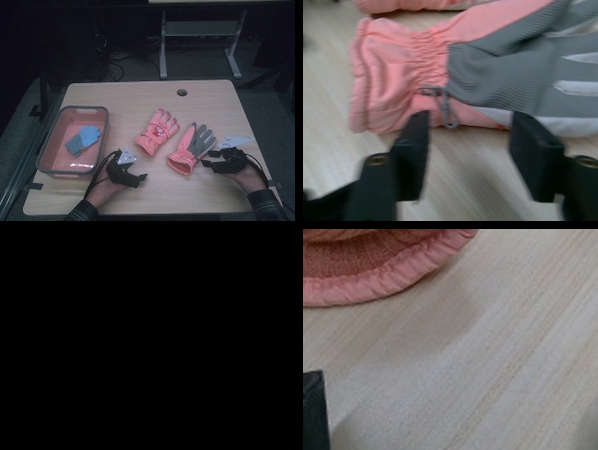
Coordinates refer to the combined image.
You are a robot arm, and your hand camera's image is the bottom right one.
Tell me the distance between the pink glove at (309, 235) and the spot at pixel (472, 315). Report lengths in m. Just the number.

0.053

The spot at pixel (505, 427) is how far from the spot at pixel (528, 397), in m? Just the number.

0.012

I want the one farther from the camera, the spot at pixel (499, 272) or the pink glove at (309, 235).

spot at pixel (499, 272)

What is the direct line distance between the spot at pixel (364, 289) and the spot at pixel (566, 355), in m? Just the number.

0.065

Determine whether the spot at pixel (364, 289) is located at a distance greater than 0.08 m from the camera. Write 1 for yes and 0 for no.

1

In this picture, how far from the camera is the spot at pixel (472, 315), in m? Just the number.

0.124

